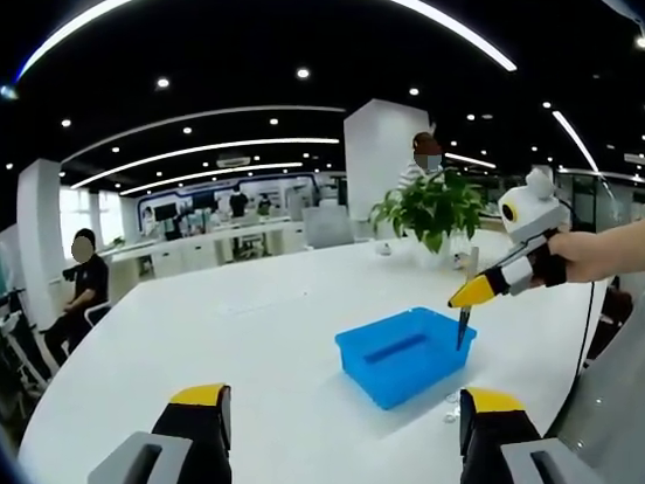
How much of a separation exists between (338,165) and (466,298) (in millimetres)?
5425

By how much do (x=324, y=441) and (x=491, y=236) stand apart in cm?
156.6

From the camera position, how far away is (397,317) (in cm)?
35.5

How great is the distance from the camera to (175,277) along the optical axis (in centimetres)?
95.3

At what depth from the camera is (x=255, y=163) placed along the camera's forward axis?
5230 millimetres

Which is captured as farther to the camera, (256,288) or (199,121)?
(199,121)

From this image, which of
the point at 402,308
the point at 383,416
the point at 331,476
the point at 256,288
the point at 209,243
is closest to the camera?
the point at 331,476

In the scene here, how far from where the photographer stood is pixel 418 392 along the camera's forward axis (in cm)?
24.4

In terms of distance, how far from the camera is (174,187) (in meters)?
5.04

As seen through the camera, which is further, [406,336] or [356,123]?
[356,123]

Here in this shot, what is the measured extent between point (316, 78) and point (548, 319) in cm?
352.2

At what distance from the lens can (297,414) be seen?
0.24 meters

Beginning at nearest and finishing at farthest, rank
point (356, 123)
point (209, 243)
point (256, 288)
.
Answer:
point (256, 288) < point (209, 243) < point (356, 123)

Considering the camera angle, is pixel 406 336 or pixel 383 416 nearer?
pixel 383 416

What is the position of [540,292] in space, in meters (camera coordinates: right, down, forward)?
(0.569, 0.116, 0.450)

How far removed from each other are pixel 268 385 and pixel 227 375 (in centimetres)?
7.4

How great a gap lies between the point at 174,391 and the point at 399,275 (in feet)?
2.18

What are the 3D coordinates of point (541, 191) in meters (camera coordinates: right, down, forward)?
(0.244, -0.068, 0.194)

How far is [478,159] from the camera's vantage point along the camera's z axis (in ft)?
13.99

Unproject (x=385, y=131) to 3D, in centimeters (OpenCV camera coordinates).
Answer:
(81.5, -154.2, 308.4)

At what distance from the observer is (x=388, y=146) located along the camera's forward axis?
3110 mm

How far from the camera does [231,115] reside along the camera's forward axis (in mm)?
3643

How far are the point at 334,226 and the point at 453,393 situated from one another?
7.313ft
